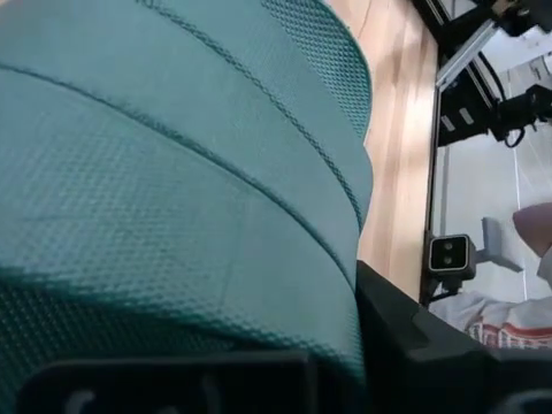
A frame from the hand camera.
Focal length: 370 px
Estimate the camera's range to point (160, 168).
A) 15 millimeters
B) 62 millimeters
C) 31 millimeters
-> B)
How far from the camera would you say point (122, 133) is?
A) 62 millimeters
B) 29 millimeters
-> A)
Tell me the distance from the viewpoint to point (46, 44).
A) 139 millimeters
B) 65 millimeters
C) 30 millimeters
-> B)
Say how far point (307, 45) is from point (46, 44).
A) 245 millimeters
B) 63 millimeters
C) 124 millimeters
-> B)
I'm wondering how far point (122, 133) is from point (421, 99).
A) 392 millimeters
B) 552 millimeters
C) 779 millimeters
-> B)
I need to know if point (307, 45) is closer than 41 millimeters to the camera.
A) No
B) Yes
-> A)
